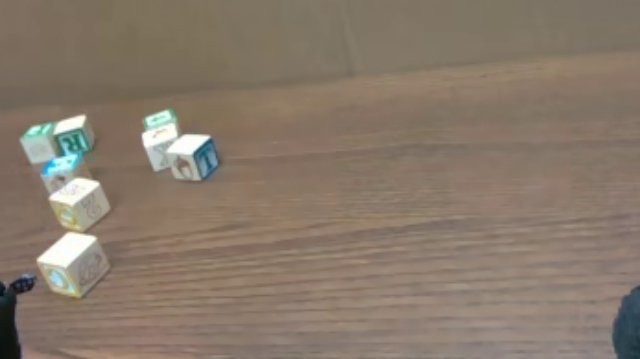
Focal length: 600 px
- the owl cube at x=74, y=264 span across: 4.3 cm
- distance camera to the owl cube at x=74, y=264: 40.1 cm
